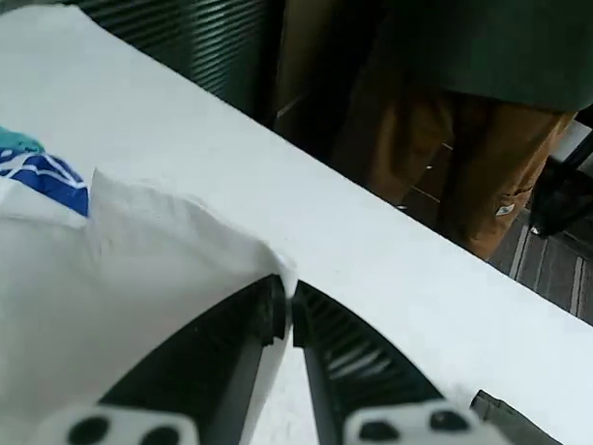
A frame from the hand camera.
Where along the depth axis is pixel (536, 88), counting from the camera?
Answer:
About 28.6 in
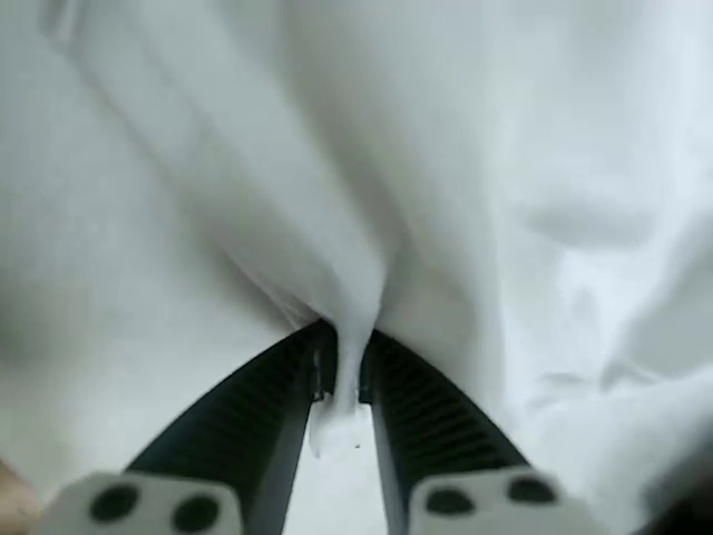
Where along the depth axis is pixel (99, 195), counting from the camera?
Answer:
About 4.1 in
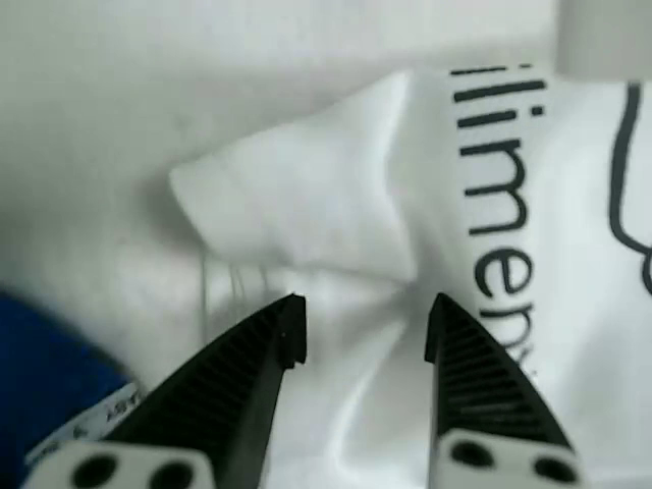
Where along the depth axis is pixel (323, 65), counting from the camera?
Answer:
About 6.2 in
